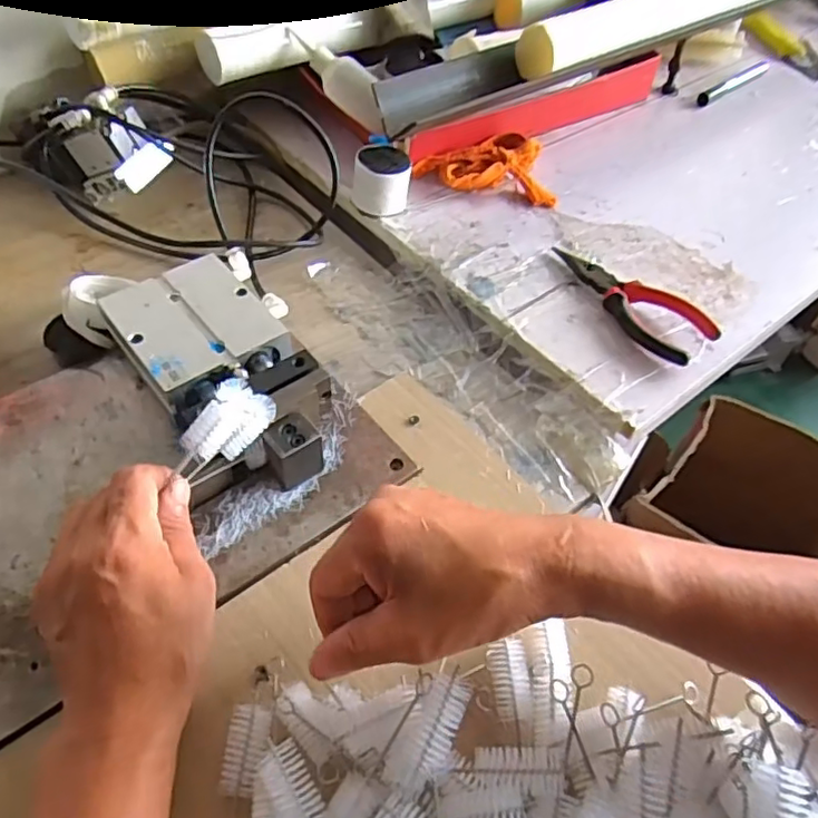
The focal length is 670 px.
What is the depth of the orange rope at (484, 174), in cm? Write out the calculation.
Edges: (412, 169), (556, 198)
True span ≈ 14.7 cm
Span in the image = sqrt((556 - 412)^2 + (198 - 169)^2) = 147 px
Depth = focal length * true span / span in the image = 670 * 14.7 / 147 = 67.0 cm
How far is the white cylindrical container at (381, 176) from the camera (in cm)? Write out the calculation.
Edges: (381, 144), (381, 218)
True span ≈ 6.8 cm
Span in the image = 218 - 144 = 74 px
Depth = focal length * true span / span in the image = 670 * 6.8 / 74 = 61.6 cm
